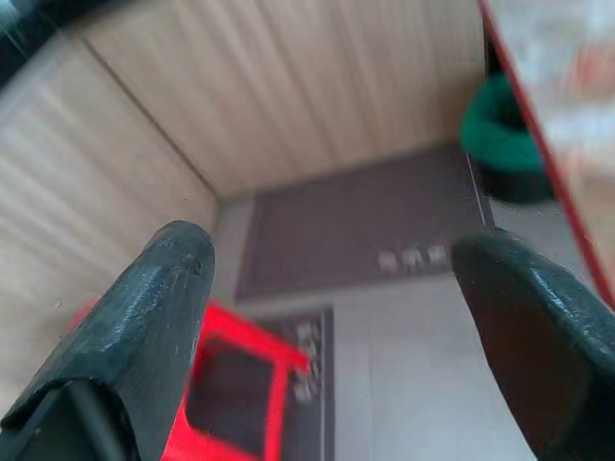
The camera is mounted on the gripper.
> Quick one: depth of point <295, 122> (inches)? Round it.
44
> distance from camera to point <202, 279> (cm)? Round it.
9
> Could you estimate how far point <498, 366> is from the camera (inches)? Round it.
3
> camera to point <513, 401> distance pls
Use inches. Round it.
3
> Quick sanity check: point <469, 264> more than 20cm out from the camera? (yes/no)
No.
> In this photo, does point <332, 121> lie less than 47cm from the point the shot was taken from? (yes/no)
No.
